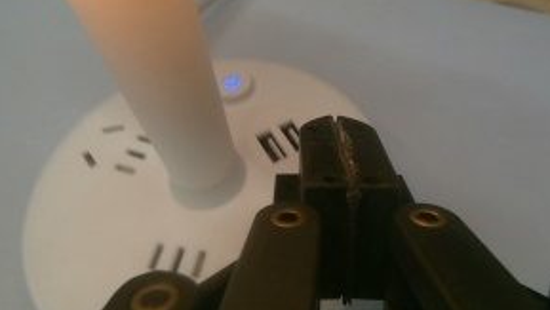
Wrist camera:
Input: Report the depth value at the spot at (537,143). Measure in metres. Roughly is fine.
Output: About 0.17 m.
Input: Range to the spot at (410,166) in metres? Roughly is fine.
Output: About 0.16 m.
Input: Where in the image can you see a glowing stem?
Output: (137,37)
